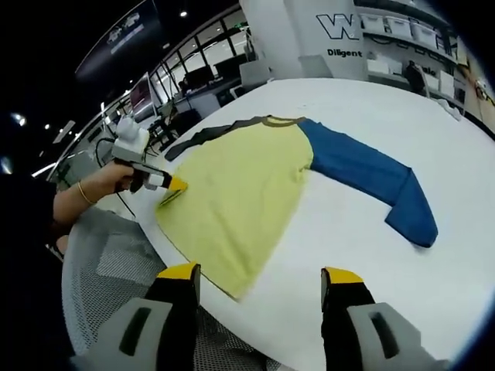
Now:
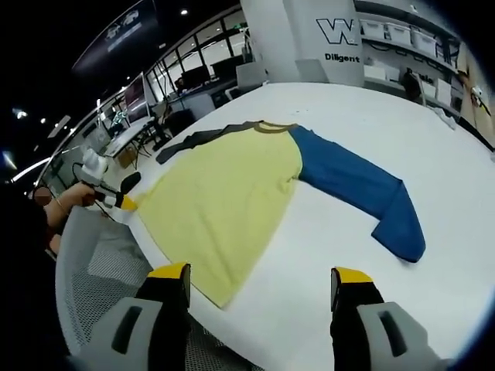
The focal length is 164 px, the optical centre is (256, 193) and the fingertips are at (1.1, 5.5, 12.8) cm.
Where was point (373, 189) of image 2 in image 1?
[383, 177]
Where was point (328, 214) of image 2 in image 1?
[341, 202]
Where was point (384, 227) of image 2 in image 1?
[396, 213]
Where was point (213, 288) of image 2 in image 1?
[228, 281]
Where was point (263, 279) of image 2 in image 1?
[277, 270]
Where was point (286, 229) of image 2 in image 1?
[300, 218]
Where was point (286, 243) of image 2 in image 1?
[301, 232]
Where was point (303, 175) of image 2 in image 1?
[315, 165]
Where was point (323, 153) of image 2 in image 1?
[333, 144]
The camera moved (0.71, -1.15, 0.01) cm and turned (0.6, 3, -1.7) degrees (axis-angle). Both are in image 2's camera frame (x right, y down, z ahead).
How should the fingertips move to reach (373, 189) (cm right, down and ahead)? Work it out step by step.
In image 1: (383, 177)
Lens distortion: too large to triangulate
Depth ≈ 22.5 cm
Right of the camera ≈ 19.6 cm
Down from the camera ≈ -0.7 cm
Offset = (right, down, depth) − fingertips = (19.6, -0.7, 22.5) − (1.1, 5.5, 12.8) = (18.5, -6.2, 9.7) cm
Is that point where the fingertips would close? no
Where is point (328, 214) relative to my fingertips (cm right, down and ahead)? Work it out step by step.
In image 1: (341, 202)
Lens distortion: small
Without the rotation = (341, 202) rotated by (-0.6, -3, 1.7) degrees = (330, 206)
Parallax in y = 206 − 214 = -8 px, too small to triangulate
Depth ≈ 22.2 cm
Right of the camera ≈ 10.4 cm
Down from the camera ≈ 3.0 cm
Offset = (right, down, depth) − fingertips = (10.4, 3.0, 22.2) − (1.1, 5.5, 12.8) = (9.3, -2.5, 9.4) cm
Is that point where the fingertips would close? no
